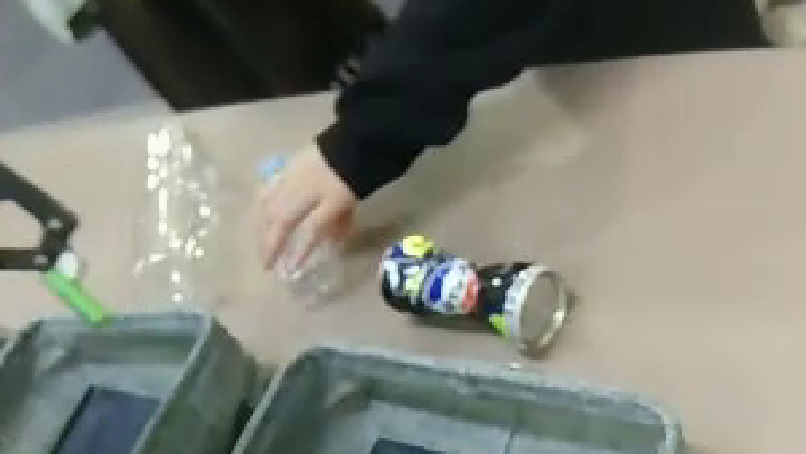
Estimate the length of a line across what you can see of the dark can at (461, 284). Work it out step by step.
True span: about 13.7 cm
Edge pixels: (382, 258), (563, 319)
Span in the image = sqrt((563 - 382)^2 + (319 - 258)^2) = 191 px
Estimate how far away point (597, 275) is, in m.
0.65
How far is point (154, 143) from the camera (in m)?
1.12
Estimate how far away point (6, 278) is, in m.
1.18
